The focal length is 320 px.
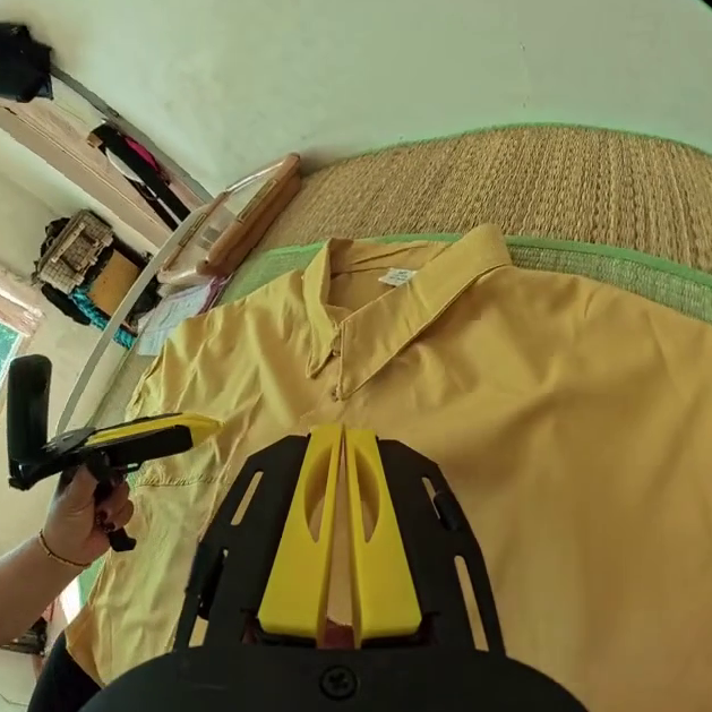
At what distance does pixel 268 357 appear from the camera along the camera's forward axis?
444 mm

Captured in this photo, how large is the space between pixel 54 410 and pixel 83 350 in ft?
2.565

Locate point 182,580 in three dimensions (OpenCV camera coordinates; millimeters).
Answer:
(-240, 291, 314)

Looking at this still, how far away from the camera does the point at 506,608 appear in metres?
0.152

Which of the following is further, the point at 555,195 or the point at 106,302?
the point at 106,302

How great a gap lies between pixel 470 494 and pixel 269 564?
19.7 cm

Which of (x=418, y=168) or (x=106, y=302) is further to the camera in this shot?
(x=106, y=302)

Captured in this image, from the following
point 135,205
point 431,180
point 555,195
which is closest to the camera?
point 555,195

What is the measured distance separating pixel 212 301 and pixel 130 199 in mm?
2033

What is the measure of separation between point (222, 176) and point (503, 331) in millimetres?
1252

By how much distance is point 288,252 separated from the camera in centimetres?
64.5

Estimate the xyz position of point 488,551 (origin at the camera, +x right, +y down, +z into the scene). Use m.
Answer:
(0.099, 0.134, 0.185)

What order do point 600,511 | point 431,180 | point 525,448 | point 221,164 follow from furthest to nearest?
1. point 221,164
2. point 431,180
3. point 525,448
4. point 600,511

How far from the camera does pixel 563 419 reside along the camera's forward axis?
203 mm

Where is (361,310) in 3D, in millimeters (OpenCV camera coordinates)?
(6, -50, 349)

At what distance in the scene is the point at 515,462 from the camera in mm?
208

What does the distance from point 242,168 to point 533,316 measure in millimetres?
1124

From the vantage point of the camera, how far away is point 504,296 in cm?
28.3

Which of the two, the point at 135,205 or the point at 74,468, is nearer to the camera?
the point at 74,468

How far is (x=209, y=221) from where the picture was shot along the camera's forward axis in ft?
3.431

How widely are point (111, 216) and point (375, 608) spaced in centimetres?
296.6

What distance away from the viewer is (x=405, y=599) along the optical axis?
5.3 cm

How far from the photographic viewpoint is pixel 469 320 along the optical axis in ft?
0.988
